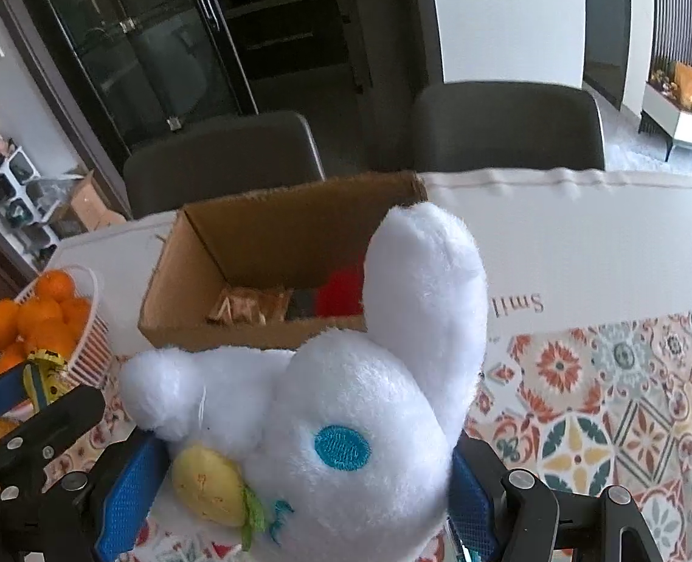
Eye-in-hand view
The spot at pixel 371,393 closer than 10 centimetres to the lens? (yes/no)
yes

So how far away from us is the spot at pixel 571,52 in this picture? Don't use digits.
one hundred three centimetres

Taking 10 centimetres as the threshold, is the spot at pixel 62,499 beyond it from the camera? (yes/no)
no

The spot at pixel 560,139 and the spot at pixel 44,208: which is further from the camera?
the spot at pixel 44,208

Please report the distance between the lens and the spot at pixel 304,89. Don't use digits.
two hundred sixty-six centimetres

